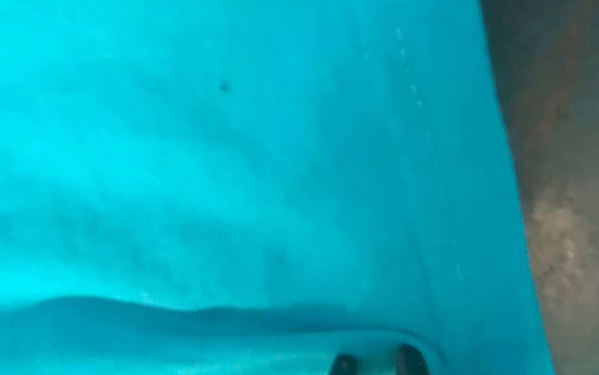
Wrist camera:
**Question:** What's the distance from my viewpoint to point x=97, y=8? A rough figure will do.
**Answer:** 8 cm

**Question:** Could you estimate how far point x=279, y=28 is from the camera? A rough figure will do.
**Answer:** 7 cm

**Question:** What distance is there between point x=279, y=28 and point x=100, y=180? A rough figure will do.
**Answer:** 4 cm

